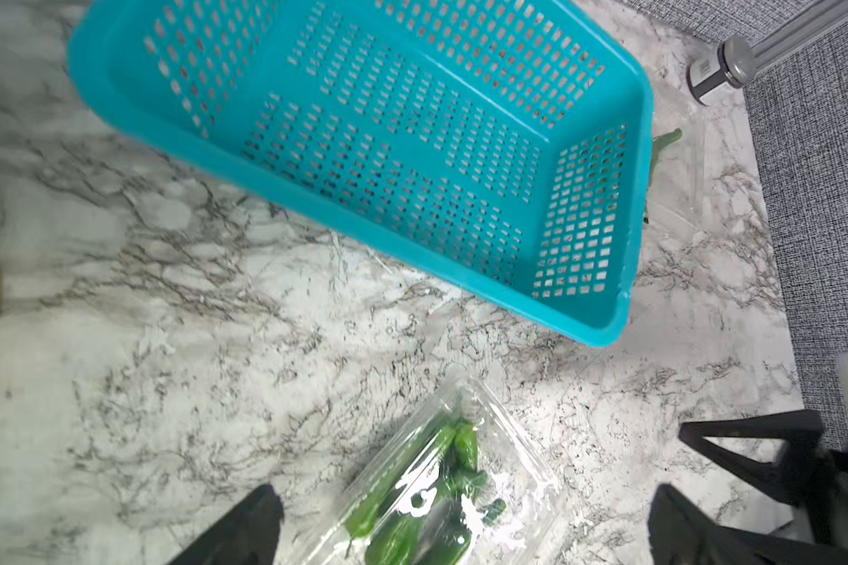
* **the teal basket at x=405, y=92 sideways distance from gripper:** Left by 4.5 centimeters.
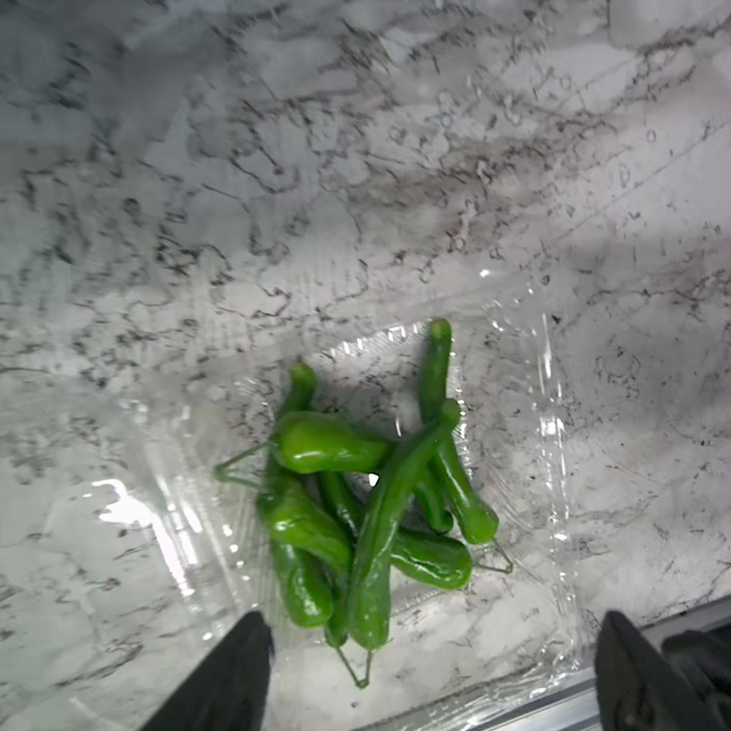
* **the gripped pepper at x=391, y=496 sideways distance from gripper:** Left by 1.1 centimeters.
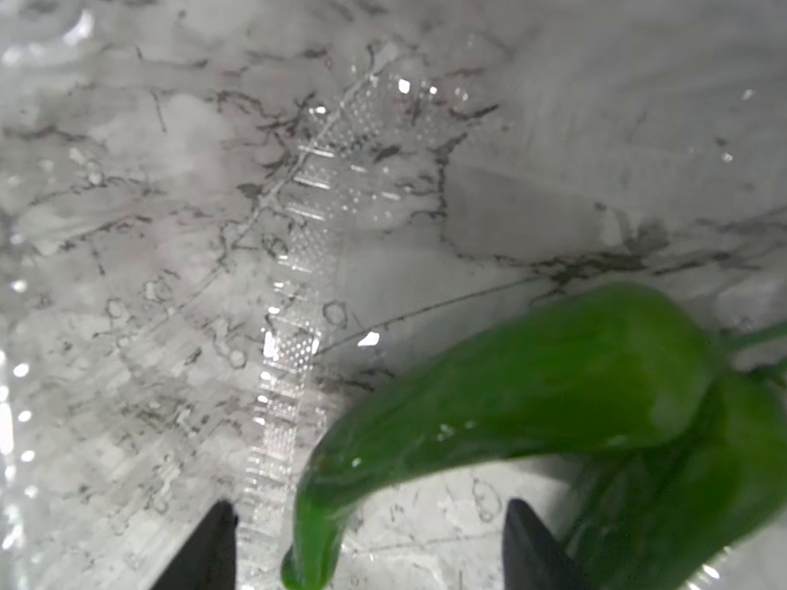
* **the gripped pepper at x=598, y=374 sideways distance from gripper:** Right by 3.7 centimeters.
